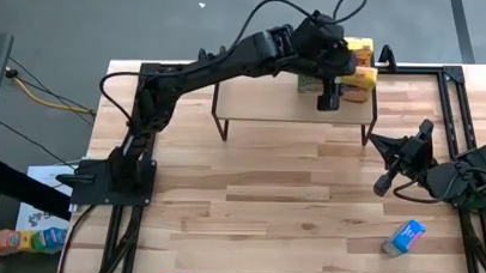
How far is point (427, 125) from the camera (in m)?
0.770
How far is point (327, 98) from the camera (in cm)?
79.0
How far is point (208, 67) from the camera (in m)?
0.693
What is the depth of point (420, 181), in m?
0.744
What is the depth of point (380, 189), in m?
0.737
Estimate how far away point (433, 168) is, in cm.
73.5
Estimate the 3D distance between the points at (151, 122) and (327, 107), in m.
0.347
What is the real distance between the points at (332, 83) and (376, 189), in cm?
23.7
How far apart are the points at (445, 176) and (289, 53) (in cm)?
35.0
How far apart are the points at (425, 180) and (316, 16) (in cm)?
37.3
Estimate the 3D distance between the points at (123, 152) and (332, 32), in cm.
53.7
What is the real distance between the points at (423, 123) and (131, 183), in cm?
70.0
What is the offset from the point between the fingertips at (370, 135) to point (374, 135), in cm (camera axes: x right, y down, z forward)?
0.6, 0.0, -0.9
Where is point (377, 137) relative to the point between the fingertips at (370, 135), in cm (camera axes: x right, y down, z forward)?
1.2, 0.2, -1.3
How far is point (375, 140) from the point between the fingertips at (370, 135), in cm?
1.9
